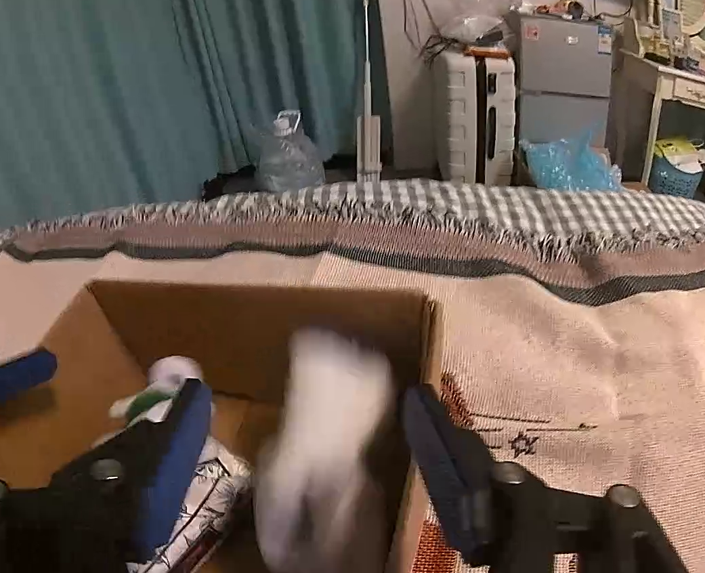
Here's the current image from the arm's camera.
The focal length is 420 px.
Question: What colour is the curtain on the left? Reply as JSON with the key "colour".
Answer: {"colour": "teal"}

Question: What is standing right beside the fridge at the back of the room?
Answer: A suitcase is standing next to the fridge.

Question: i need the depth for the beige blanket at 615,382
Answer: 24.5 cm

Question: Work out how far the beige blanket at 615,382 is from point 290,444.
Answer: 22.3 cm

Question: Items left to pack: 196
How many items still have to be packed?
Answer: There are 196 items left to pack.

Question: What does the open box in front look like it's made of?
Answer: Brown cardboard

